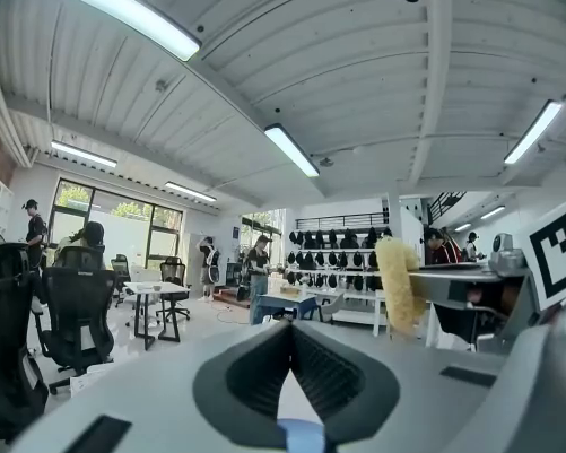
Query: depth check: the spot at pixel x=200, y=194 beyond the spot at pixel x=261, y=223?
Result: Nope.
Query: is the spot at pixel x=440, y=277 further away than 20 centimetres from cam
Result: Nope.
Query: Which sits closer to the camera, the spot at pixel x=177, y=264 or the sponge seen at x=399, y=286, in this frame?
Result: sponge seen at x=399, y=286
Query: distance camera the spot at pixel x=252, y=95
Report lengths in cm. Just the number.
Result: 157
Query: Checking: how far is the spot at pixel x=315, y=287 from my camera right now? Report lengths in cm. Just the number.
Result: 300
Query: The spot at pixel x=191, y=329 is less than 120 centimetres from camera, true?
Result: Nope.
